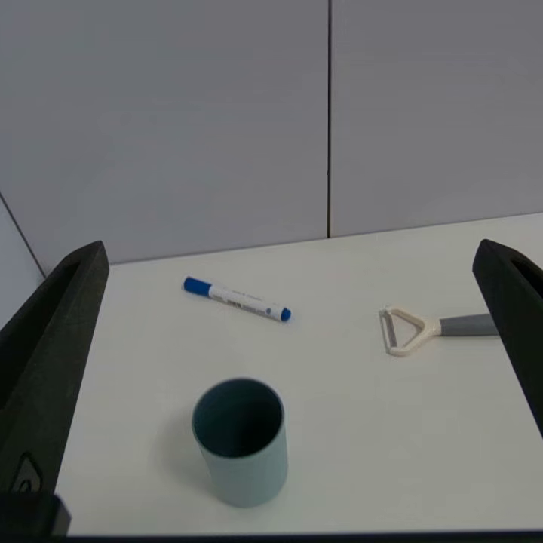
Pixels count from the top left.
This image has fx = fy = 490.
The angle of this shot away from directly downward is 47 degrees.
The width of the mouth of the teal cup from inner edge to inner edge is 6.7 cm.
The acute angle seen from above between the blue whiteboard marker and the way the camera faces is 59 degrees.
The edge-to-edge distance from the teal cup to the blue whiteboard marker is 15.0 cm.
